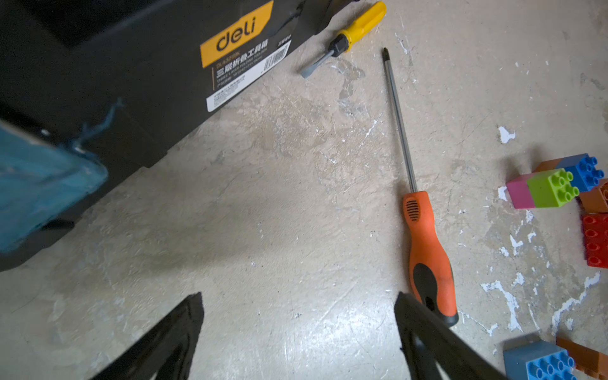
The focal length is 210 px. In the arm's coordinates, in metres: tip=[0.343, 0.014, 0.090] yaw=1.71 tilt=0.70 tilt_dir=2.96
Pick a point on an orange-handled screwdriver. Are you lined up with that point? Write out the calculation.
Orange-handled screwdriver: at (427, 250)
Where the gripper would land if it went straight down: (276, 272)
Gap right in the picture ≈ 0.128 m
Gap up in the picture ≈ 0.014 m
Picture right, in the arm's axes = (cos(yaw), sin(yaw)) = (cos(1.71), sin(1.71)) = (-0.139, 0.990)
Picture up, in the arm's axes = (-sin(yaw), cos(yaw)) = (-0.990, -0.139)
Move = gap right × picture right + gap up × picture up = 0.128 × (-0.139, 0.990) + 0.014 × (-0.990, -0.139) = (-0.032, 0.125) m
Goal = tip + move = (0.343, 0.014) + (-0.032, 0.125) = (0.311, 0.139) m
Distance to move = √((-0.032)² + 0.125²) = 0.129 m
Lined up (within 0.02 m)? 0.129 ≥ 0.02, so no
